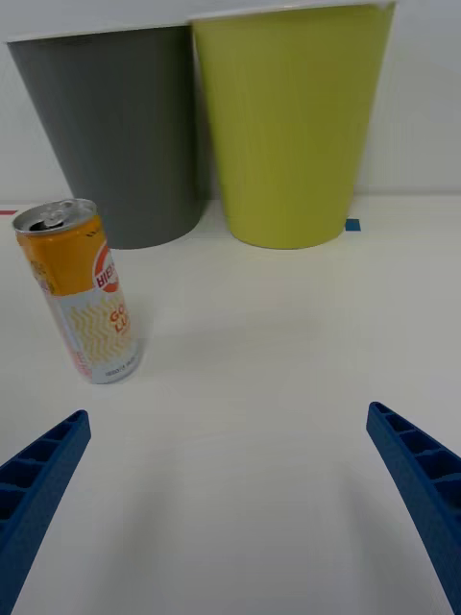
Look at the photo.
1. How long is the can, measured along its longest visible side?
14 cm.
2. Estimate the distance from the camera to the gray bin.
39 cm.
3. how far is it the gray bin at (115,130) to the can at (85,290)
23 cm.
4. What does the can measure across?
5 cm.
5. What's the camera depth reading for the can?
24 cm.
